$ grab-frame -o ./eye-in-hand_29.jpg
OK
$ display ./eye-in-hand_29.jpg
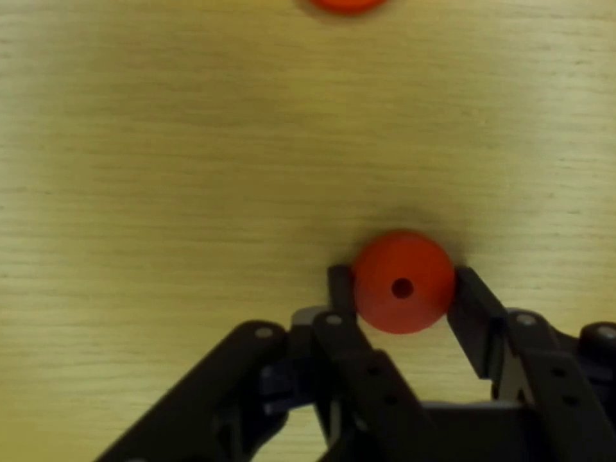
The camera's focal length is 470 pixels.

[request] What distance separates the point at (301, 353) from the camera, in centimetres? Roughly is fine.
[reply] 12 cm from the camera.
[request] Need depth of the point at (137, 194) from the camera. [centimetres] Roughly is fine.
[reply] The point at (137, 194) sits about 16 cm away.
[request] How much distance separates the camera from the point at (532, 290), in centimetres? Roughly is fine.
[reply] I'd say 17 cm.
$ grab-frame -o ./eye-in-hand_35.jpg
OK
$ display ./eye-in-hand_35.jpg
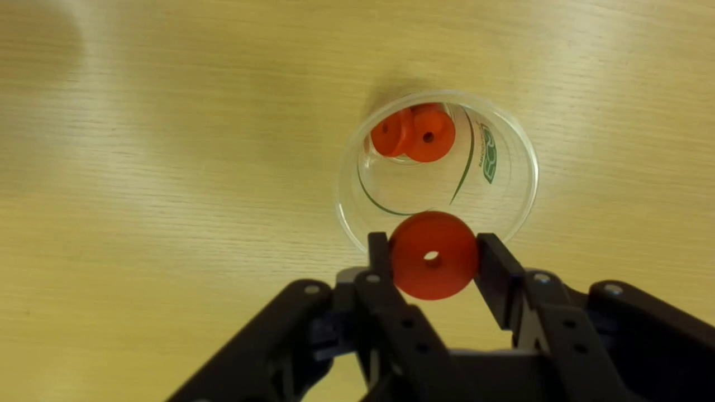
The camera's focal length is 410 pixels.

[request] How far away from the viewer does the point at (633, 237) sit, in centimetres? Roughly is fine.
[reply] About 34 cm from the camera.
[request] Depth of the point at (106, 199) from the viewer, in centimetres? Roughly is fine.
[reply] It's roughly 32 cm from the lens.
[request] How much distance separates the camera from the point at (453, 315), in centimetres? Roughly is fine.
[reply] Depth: 38 cm.
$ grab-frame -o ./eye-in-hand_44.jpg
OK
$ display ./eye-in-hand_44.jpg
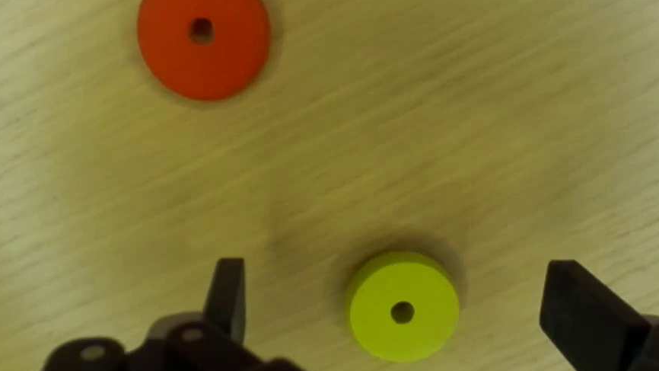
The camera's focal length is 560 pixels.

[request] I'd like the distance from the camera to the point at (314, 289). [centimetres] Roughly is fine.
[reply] Roughly 19 cm from the viewpoint.
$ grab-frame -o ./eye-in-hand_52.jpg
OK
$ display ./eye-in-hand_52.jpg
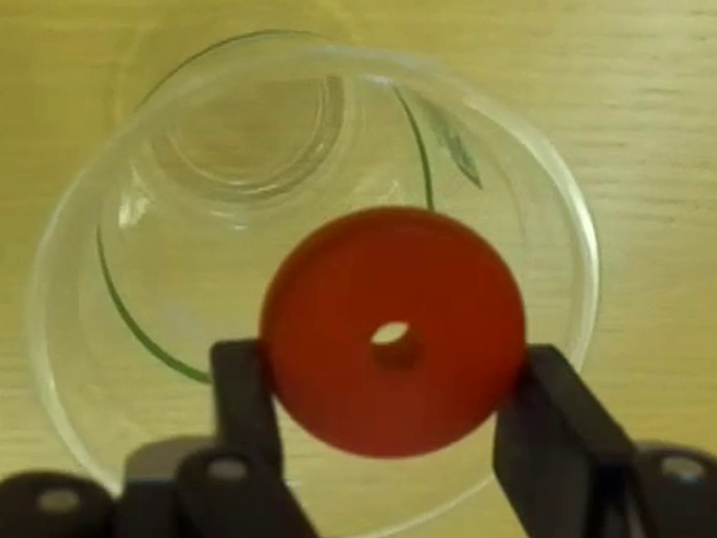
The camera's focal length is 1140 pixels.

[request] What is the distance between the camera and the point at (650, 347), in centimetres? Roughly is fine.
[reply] 34 cm or so.
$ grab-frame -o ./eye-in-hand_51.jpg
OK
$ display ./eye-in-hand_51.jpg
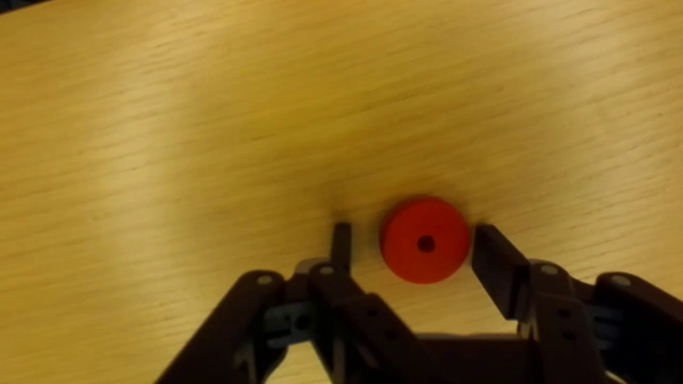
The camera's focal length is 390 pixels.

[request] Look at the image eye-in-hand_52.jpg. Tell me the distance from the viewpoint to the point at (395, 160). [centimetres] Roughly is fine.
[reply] Somewhere near 30 cm.
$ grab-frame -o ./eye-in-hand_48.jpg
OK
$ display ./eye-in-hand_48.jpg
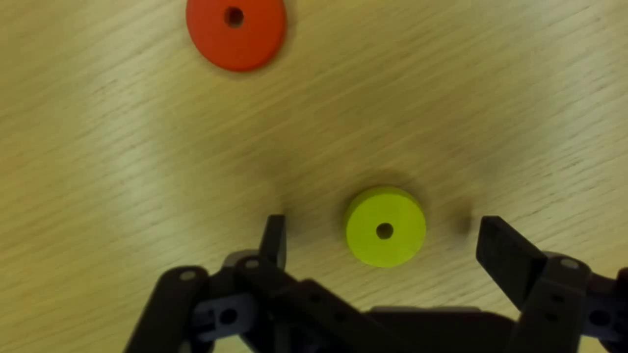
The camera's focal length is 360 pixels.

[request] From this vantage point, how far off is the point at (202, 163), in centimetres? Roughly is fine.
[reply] Close to 16 cm.
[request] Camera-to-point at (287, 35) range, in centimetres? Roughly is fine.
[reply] Estimated at 14 cm.
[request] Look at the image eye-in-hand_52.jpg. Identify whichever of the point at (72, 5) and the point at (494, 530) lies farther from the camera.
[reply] The point at (494, 530) is more distant.
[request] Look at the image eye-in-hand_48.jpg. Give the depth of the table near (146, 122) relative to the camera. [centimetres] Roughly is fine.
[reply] It's roughly 15 cm from the lens.
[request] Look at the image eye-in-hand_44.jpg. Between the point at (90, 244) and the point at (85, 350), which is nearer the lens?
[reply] The point at (85, 350), I think.
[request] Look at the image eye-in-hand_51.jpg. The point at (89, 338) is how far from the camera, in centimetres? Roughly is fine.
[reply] Roughly 18 cm from the viewpoint.
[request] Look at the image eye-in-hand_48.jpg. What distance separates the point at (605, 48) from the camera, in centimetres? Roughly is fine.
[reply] I'd say 14 cm.
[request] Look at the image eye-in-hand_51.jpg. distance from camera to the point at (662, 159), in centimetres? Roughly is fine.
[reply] 16 cm.
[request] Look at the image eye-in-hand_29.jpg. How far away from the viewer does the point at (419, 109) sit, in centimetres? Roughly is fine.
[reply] That's 15 cm.
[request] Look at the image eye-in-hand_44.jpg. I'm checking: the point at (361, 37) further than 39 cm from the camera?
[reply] no
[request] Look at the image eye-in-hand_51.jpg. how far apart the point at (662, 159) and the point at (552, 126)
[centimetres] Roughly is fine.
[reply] Estimated: 5 cm.
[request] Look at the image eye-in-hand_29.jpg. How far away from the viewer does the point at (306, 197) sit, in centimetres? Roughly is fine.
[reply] It's 16 cm away.
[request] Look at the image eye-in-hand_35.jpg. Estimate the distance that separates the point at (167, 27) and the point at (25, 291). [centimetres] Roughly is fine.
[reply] 28 cm
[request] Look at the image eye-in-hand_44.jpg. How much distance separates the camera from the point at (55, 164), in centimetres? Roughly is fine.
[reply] It's roughly 17 cm from the lens.
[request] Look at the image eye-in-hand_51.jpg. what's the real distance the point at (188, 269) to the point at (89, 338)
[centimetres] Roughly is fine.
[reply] My estimate is 6 cm.
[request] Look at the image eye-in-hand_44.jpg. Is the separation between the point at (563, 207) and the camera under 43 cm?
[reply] yes
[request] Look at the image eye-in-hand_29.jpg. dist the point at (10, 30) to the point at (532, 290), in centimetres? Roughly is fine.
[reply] 19 cm or so.
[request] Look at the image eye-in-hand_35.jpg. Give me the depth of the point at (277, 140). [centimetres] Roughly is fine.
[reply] Approximately 29 cm.
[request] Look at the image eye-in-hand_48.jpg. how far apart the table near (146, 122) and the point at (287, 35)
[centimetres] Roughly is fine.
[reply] They're about 7 cm apart.
